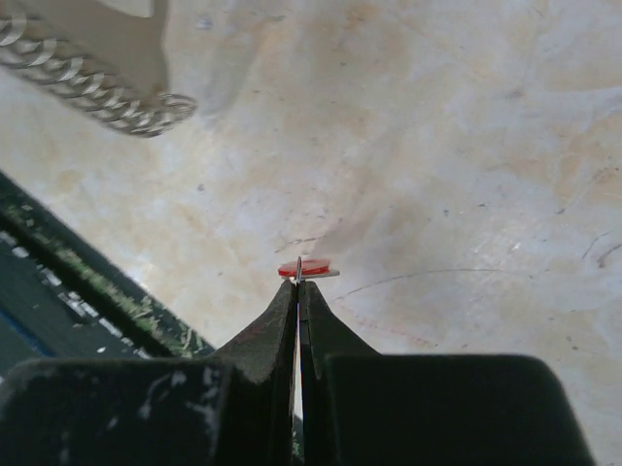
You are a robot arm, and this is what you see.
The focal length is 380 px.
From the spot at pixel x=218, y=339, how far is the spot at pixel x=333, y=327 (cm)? 17 centimeters
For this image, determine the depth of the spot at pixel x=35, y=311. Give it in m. 0.29 meters
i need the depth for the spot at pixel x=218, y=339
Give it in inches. 10 inches
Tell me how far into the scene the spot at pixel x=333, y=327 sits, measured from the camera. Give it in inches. 4 inches
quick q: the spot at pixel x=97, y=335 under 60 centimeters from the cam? Yes
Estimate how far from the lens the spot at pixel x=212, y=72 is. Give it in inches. 8 inches
